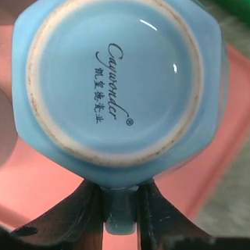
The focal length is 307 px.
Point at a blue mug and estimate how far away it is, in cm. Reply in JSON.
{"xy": [117, 66], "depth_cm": 7.8}
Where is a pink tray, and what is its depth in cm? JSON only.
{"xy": [230, 129], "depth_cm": 27.4}
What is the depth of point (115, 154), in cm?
8.1
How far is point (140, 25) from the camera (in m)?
0.07
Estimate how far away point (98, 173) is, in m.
0.09
